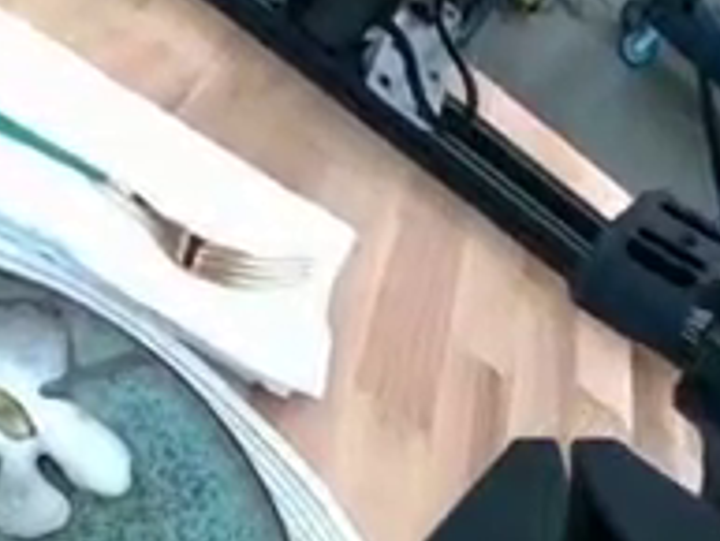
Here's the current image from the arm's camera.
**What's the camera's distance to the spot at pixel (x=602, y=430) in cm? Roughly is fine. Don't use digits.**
Sixty-six centimetres

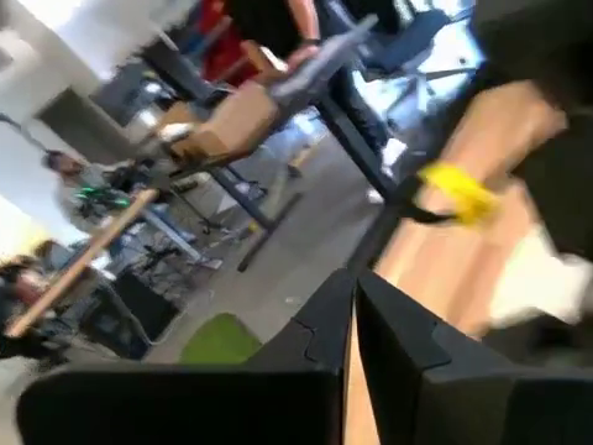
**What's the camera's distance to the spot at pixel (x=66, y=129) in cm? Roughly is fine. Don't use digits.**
Three hundred seventy-two centimetres

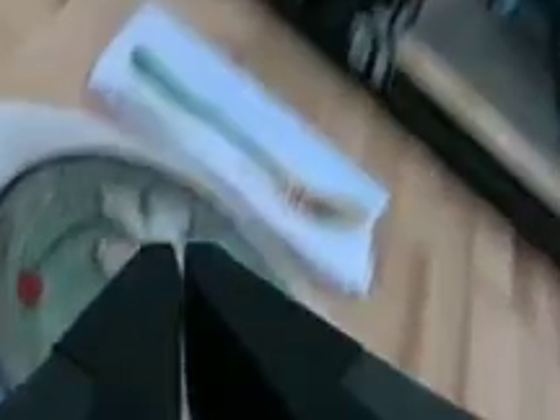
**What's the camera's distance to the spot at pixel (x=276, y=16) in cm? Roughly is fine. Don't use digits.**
Seventy-seven centimetres

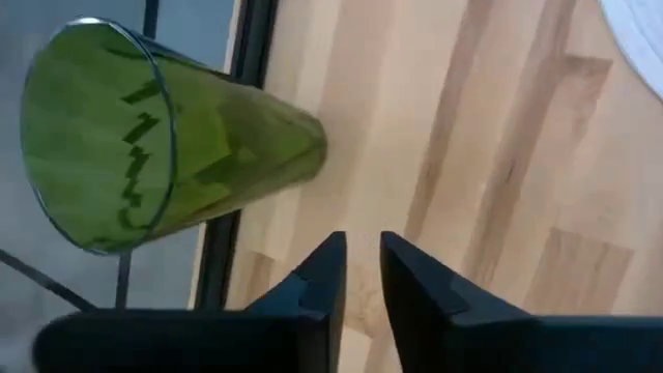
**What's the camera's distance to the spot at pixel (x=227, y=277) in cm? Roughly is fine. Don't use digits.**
Thirty-one centimetres

